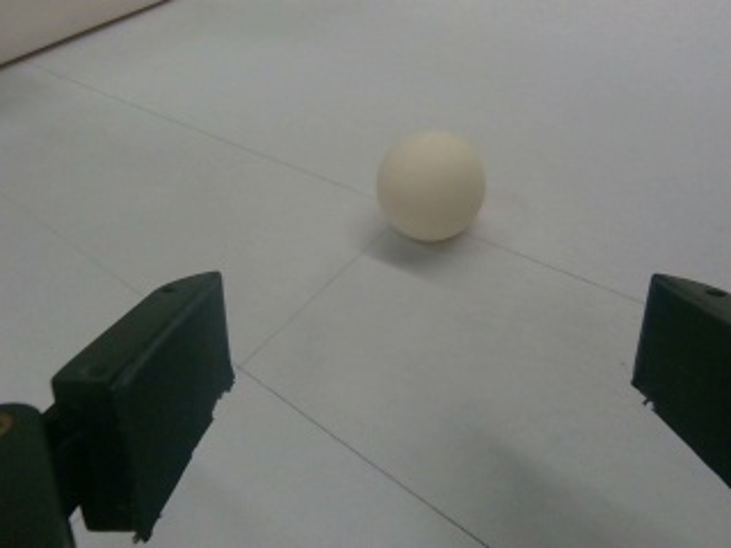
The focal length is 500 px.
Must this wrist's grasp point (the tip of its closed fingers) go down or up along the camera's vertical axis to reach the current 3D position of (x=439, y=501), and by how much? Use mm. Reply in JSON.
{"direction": "down", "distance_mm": 51}

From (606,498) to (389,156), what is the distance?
0.124 m

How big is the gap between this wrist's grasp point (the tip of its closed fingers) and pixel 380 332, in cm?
5.6

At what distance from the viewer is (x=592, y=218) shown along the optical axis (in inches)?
7.47

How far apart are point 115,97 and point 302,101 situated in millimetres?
129

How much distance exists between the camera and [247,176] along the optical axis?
9.45 inches

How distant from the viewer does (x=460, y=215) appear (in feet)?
0.561

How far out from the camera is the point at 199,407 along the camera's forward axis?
0.083 m

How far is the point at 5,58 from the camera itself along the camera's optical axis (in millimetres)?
367

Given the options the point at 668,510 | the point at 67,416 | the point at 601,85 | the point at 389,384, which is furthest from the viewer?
the point at 601,85

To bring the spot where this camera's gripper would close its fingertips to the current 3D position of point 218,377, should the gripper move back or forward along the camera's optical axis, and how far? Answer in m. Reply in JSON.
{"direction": "back", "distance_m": 0.022}

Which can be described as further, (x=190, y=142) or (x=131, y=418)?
(x=190, y=142)

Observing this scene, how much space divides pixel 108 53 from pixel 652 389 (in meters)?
0.420

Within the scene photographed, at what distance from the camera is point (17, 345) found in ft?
0.598

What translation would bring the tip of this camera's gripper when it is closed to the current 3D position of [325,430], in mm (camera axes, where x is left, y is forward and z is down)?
(25, 32, 39)

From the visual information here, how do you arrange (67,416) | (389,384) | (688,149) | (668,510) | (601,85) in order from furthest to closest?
1. (601,85)
2. (688,149)
3. (389,384)
4. (668,510)
5. (67,416)

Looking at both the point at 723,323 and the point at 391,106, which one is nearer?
the point at 723,323

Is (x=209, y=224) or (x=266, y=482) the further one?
(x=209, y=224)

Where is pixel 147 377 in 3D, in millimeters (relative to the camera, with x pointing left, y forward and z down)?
(29, 68, 14)

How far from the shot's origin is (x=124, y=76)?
343mm

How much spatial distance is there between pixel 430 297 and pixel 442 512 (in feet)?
0.234

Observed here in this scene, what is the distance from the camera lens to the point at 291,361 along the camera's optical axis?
0.532 feet

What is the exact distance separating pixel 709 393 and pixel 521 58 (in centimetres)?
26.7

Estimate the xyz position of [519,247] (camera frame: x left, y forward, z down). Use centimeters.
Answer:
(-5.8, 18.4, -1.0)

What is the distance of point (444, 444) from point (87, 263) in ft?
0.537

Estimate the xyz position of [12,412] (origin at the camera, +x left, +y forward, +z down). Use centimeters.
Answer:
(4.4, 6.4, 1.7)

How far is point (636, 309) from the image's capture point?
158 mm
